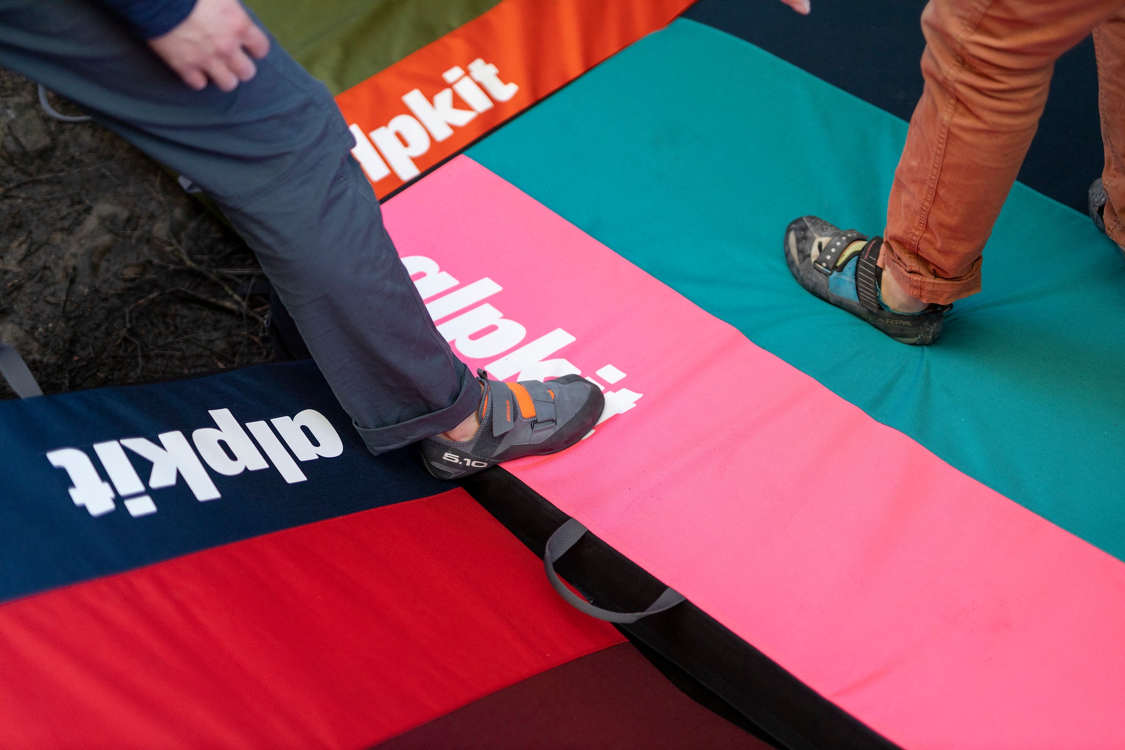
depth of the black velcro strap on shoe at (869, 274)
Measure in metres.
1.54
Longest side of the grey climbing shoe at (518, 424) — how long in metres?
0.25
